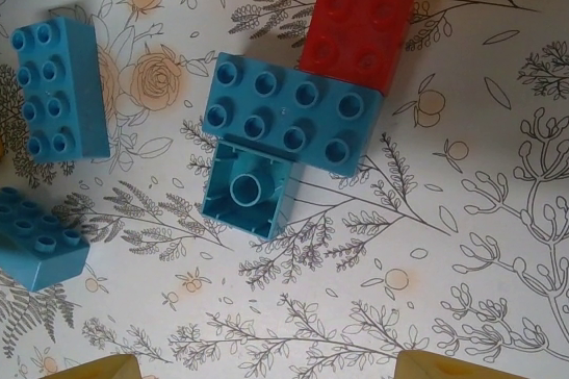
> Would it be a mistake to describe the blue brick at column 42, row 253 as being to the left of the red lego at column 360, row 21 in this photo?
No
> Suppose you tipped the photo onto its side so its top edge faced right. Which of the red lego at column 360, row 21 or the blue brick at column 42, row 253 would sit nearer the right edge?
The red lego
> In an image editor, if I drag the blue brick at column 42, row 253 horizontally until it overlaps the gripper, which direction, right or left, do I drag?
Right
